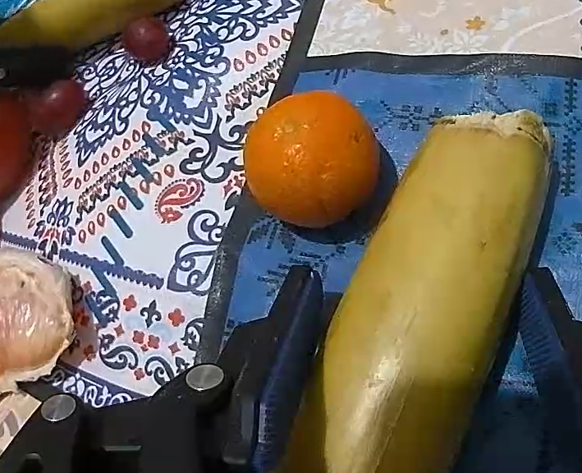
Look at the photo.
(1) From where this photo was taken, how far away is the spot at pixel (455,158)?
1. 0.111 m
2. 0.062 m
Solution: 1.
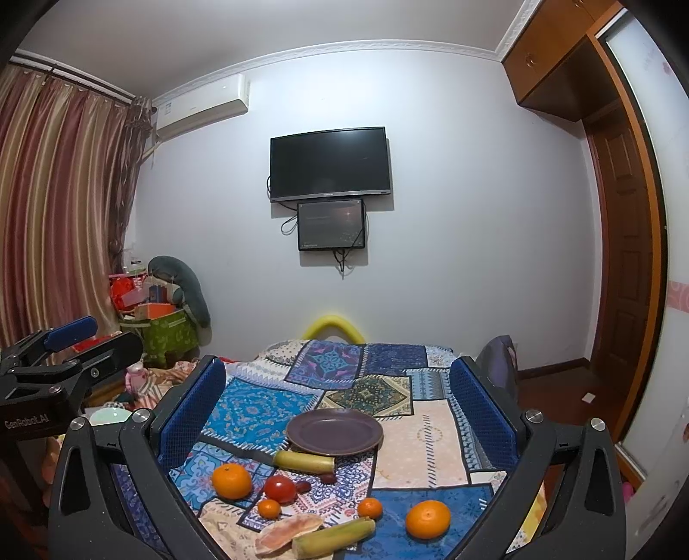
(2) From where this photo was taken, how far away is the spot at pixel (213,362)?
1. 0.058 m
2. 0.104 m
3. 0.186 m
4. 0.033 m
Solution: 2.
